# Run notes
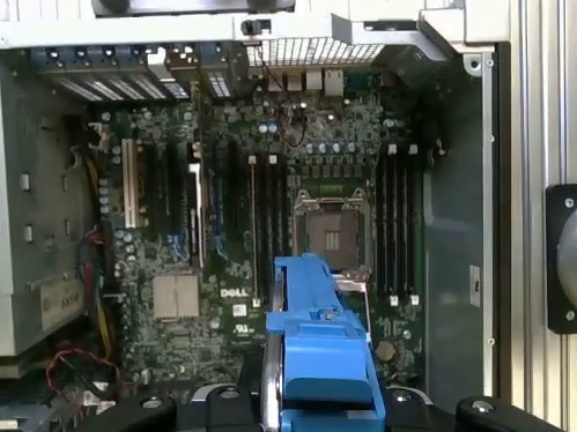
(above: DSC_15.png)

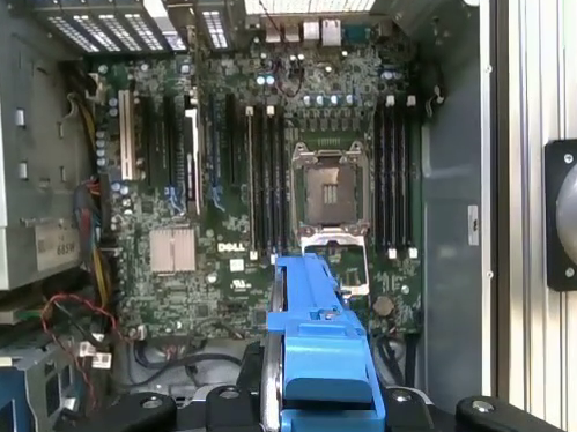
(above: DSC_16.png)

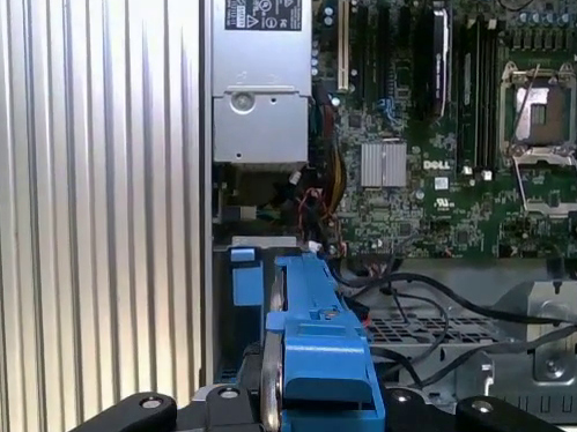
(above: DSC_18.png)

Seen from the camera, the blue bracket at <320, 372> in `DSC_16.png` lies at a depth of 10 centimetres.
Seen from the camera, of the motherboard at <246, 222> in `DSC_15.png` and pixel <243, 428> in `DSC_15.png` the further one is the motherboard at <246, 222> in `DSC_15.png`.
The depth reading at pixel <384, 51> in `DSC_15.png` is 36 centimetres.
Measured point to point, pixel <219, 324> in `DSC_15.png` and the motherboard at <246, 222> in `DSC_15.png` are 11 centimetres apart.
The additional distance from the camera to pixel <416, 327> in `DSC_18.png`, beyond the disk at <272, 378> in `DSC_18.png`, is 33 centimetres.
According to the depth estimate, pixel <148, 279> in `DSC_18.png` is 48 centimetres from the camera.
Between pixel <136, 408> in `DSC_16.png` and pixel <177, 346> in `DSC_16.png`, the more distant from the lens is pixel <177, 346> in `DSC_16.png`.
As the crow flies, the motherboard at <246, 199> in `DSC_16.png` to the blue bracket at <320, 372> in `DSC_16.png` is 36 centimetres.
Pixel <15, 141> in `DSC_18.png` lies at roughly 46 centimetres from the camera.
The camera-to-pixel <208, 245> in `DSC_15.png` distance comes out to 46 centimetres.
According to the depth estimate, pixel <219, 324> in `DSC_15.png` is 46 centimetres from the camera.
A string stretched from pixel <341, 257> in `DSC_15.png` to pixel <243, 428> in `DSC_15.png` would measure 37 centimetres.
